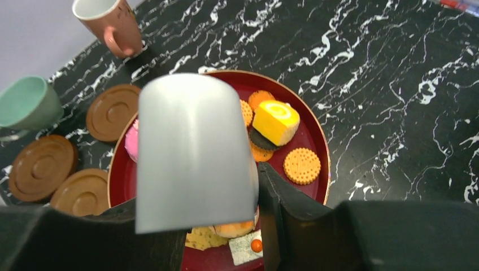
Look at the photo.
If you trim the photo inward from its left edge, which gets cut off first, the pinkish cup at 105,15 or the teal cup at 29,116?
the teal cup
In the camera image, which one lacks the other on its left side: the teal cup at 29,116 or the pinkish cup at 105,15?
the teal cup
